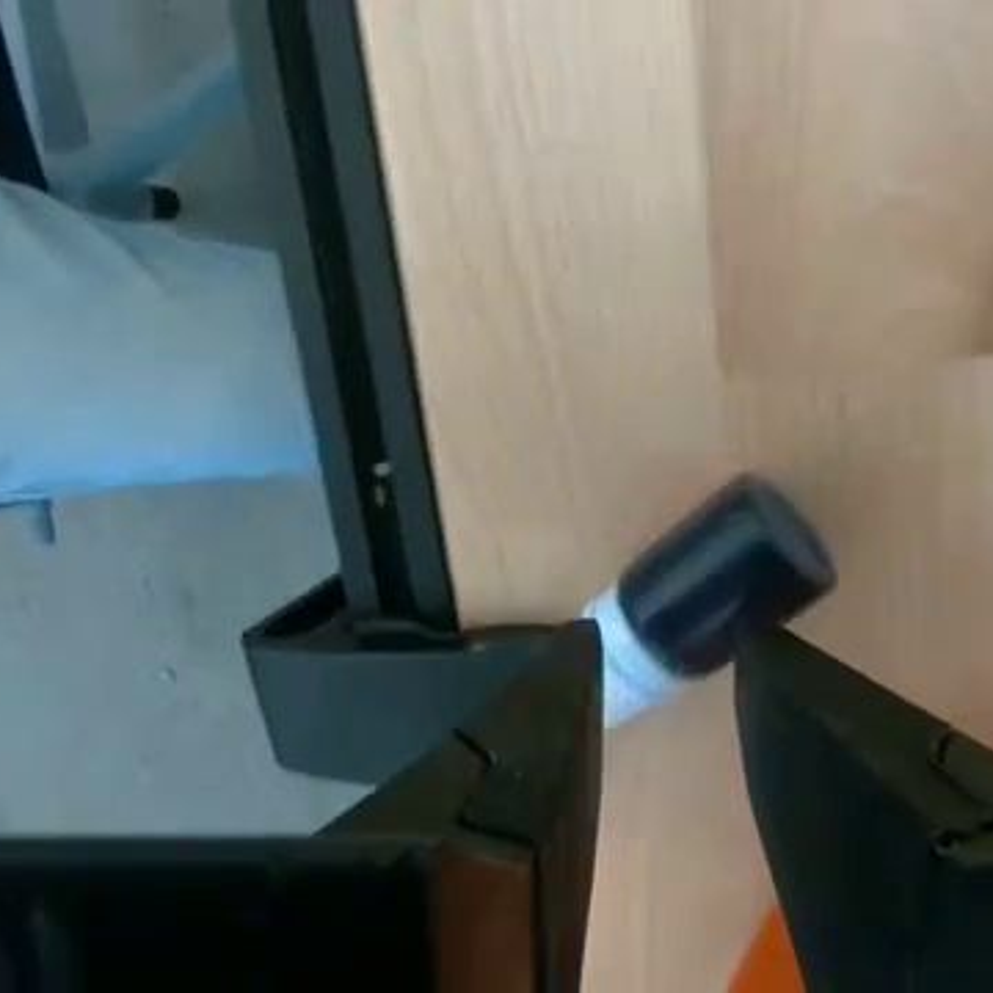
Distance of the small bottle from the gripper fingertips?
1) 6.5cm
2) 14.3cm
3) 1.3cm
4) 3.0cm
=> 3)
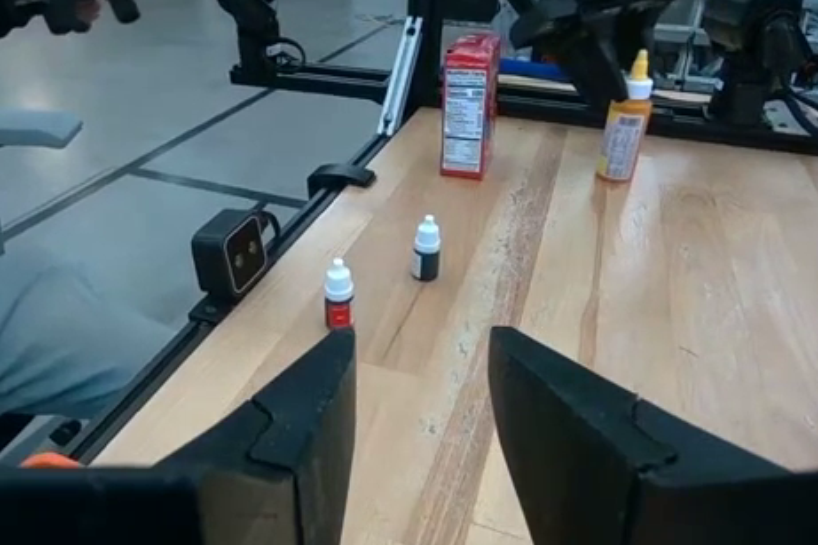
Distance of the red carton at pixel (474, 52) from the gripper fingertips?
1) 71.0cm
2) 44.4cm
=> 2)
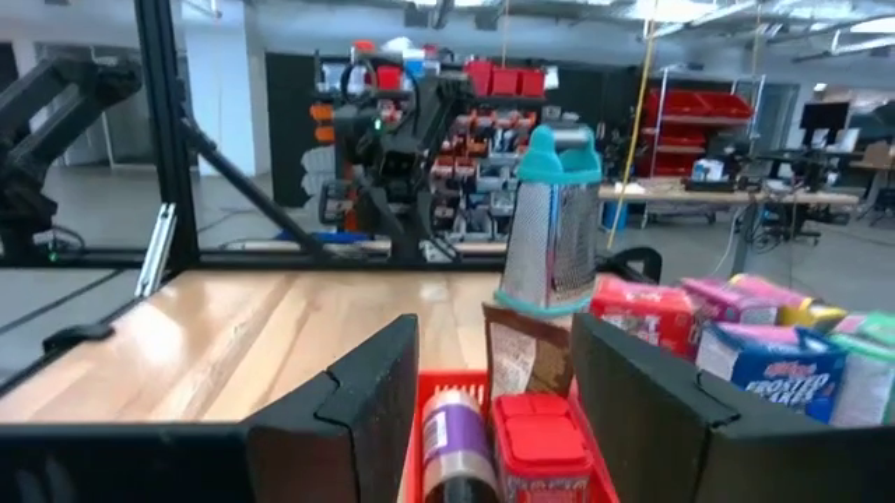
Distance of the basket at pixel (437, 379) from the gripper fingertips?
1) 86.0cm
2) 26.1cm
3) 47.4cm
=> 2)
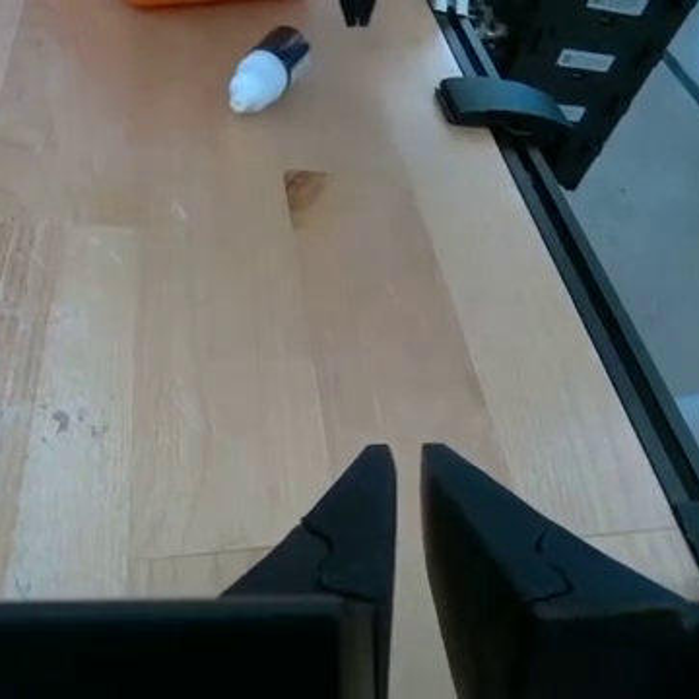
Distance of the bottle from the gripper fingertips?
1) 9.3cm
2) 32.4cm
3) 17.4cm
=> 3)
